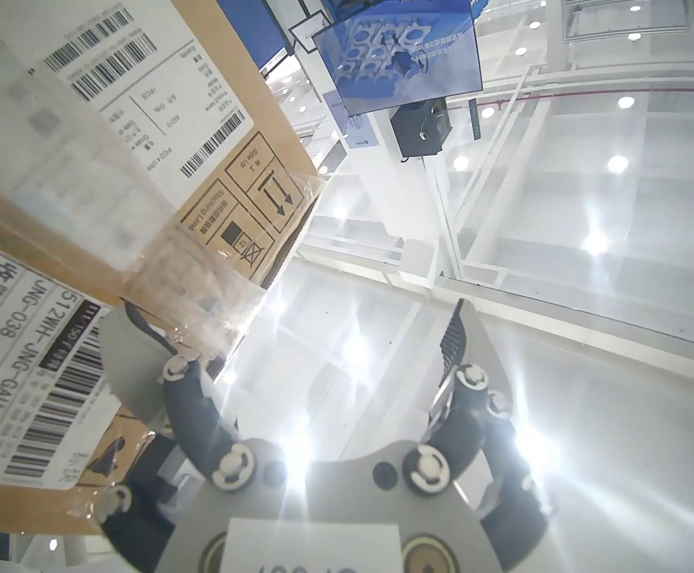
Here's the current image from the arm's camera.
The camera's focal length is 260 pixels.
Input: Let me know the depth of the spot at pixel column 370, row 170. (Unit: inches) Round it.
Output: The camera is 168 in from the spot at pixel column 370, row 170.
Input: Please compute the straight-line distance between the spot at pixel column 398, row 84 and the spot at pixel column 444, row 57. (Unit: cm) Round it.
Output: roughly 50 cm
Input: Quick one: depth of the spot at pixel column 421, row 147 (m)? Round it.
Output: About 3.74 m.
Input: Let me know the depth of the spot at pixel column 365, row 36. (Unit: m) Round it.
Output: About 2.07 m.
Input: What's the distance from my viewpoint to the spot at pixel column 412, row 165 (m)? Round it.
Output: About 4.25 m.
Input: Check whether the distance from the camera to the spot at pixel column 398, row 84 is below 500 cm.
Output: Yes
